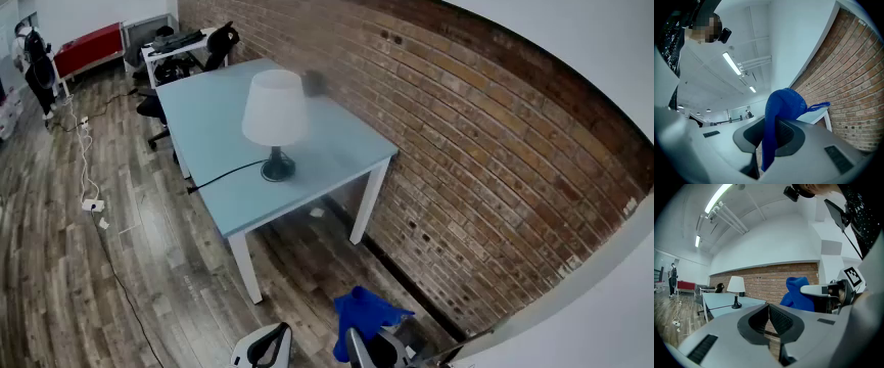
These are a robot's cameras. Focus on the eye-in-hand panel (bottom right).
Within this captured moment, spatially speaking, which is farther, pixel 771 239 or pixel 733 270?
pixel 733 270

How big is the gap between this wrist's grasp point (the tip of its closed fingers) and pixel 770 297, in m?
0.914

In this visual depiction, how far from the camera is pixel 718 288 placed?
110.7 cm

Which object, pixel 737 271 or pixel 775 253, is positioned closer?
pixel 775 253

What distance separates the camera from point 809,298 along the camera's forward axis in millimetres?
128

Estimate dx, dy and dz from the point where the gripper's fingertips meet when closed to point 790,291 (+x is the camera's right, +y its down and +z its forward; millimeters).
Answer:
(62, -5, 57)

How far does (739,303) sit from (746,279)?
0.729 m

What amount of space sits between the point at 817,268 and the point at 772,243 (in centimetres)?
96.8

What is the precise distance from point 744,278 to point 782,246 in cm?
111.3

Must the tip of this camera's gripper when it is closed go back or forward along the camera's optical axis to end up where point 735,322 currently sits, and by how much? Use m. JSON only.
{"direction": "back", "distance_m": 0.063}

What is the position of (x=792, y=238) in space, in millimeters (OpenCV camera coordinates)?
(455, -716, 862)

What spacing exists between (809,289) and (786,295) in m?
0.084

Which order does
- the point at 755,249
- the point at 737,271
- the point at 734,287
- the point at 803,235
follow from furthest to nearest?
1. the point at 737,271
2. the point at 755,249
3. the point at 803,235
4. the point at 734,287

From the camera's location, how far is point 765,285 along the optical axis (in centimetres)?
103.8

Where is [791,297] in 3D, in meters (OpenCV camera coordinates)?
(0.073, 0.066, 0.157)

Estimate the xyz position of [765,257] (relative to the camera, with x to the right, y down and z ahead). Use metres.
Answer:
(-0.050, -0.366, 0.995)

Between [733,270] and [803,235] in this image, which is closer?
[803,235]

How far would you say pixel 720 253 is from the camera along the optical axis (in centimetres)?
222.8

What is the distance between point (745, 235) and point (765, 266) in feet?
4.703

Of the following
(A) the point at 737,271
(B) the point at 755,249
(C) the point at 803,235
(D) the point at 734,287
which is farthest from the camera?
(A) the point at 737,271

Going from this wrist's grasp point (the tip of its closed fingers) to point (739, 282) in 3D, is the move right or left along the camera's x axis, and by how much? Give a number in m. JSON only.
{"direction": "left", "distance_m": 0.332}

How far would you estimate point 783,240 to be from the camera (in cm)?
92.2

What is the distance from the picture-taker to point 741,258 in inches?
50.55

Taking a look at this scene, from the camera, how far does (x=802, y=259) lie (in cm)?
74.0

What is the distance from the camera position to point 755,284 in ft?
3.720

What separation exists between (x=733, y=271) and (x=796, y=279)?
1845 mm

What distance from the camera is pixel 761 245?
1107 millimetres
